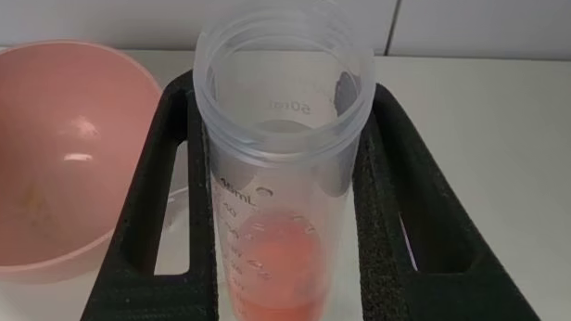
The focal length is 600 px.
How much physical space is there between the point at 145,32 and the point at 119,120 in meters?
0.093

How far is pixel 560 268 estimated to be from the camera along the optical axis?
0.371m

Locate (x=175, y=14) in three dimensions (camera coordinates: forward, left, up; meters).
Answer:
(0.418, 0.079, 0.105)

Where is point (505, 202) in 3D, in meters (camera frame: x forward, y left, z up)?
(0.392, -0.137, -0.025)

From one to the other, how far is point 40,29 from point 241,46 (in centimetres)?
36.5

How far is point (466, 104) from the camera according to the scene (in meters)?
0.431

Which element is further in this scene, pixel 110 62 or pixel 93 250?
pixel 110 62

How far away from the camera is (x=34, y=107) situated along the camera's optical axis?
1.210 feet

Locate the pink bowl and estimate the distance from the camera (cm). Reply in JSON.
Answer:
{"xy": [12, 170], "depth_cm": 37.0}

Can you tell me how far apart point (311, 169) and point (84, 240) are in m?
0.287

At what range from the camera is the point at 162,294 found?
7.6 cm

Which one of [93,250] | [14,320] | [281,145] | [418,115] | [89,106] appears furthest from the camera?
[418,115]

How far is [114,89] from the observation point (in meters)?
0.361

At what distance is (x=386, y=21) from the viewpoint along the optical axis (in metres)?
0.427

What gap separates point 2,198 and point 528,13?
1.219 feet

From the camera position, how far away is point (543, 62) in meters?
0.453

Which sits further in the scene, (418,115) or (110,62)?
(418,115)

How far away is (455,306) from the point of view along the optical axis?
76 millimetres
